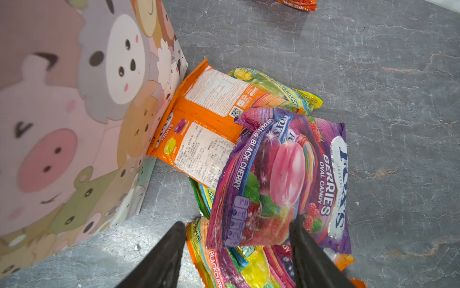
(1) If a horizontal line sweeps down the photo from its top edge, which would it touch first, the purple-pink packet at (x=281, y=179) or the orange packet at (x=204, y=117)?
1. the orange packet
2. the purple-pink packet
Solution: 1. the orange packet
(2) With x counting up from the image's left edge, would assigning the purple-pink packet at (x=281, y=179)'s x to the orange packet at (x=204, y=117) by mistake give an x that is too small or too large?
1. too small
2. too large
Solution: 2. too large
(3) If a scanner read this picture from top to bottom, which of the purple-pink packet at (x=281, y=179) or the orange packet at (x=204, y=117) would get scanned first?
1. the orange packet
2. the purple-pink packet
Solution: 1. the orange packet
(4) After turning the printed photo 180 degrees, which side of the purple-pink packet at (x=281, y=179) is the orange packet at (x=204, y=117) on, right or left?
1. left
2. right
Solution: 2. right
